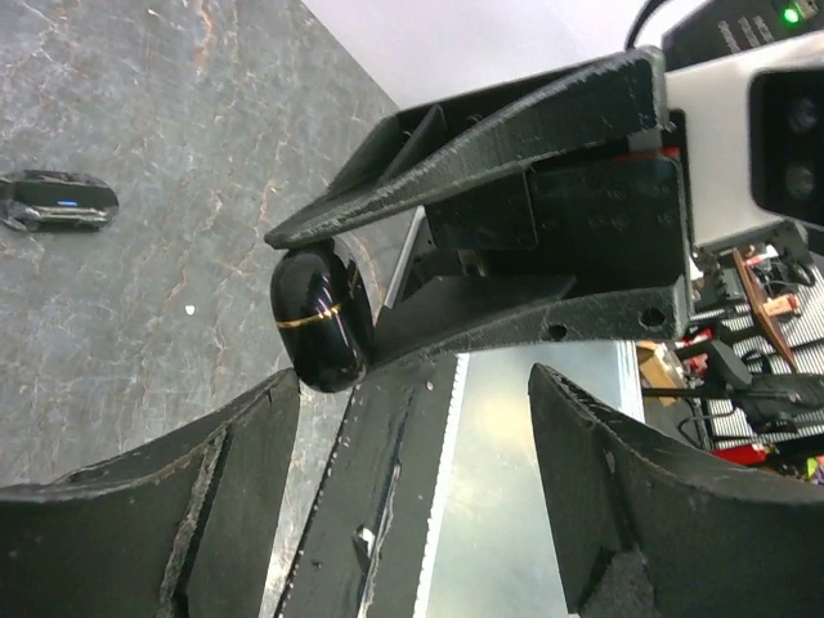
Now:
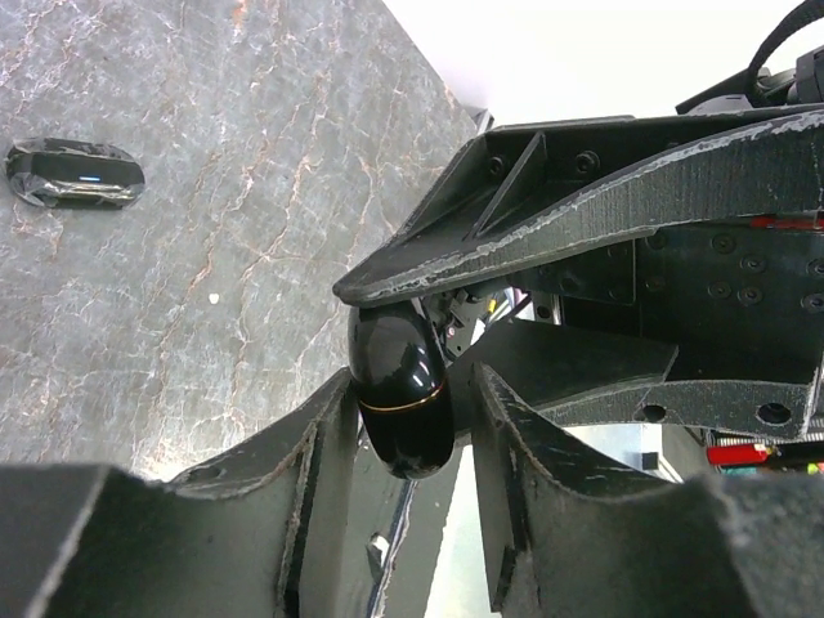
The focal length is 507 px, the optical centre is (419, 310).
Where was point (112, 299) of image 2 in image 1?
[93, 312]
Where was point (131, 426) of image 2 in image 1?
[116, 428]
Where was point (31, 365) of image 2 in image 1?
[19, 373]
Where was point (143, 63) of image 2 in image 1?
[113, 103]
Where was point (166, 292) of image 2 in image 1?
[144, 305]
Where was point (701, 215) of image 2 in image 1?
[557, 148]
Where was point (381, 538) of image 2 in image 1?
[366, 530]
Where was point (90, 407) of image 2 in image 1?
[77, 411]
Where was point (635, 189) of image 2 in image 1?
[500, 132]
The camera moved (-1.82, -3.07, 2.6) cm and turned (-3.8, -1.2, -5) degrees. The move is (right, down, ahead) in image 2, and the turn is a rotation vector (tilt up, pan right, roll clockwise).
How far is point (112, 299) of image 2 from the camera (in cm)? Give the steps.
Match in image 1: (93, 312)
Lens distortion: small
Corrected for the turn = (93, 312) rotated by (3.8, 1.2, 5) degrees = (109, 251)
Shift in y = 251 − 299 = -48 px
Pixels from centre = 251 − 310 = -59 px
Depth = (focal length × move down − pixels from centre × move ahead) ÷ shift = (507 × (-3.07) − (-59) × 2.6) ÷ (-48) = (-1556.49 − (-153.4)) ÷ (-48) = -1403.09 ÷ (-48) = 29.2 cm
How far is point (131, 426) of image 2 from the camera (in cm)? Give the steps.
Match in image 1: (116, 428)
Lens distortion: small
Corrected for the turn = (116, 428) rotated by (3.8, 1.2, 5) degrees = (126, 366)
Shift in y = 366 − 426 = -60 px
Pixels from centre = 366 − 310 = 56 px
Depth = (focal length × move down − pixels from centre × move ahead) ÷ shift = (507 × (-3.07) − 56 × 2.6) ÷ (-60) = (-1556.49 − 145.6) ÷ (-60) = -1702.09 ÷ (-60) = 28.4 cm
